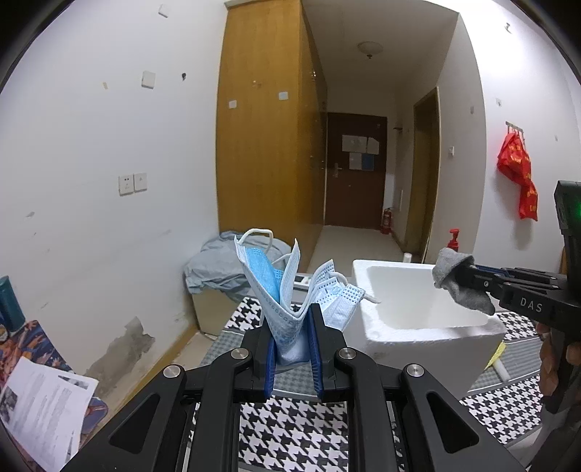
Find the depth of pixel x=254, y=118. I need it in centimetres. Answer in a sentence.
Seen from the camera, pixel x=254, y=118 lies at a depth of 127.8 cm.
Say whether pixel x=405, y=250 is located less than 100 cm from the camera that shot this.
Nope.
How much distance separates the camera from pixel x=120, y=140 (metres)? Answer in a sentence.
Along the camera's viewing axis, pixel x=120, y=140 is 0.642 m out.
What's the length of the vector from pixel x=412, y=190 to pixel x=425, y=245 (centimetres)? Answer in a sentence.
The estimated distance from pixel x=425, y=245 to pixel x=412, y=190 is 84.3 cm.
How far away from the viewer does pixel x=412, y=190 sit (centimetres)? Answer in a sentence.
Pixel x=412, y=190 has a depth from the camera of 249.7 cm.
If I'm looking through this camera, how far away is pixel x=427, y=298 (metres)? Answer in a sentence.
The camera sees pixel x=427, y=298 at a depth of 0.308 m.
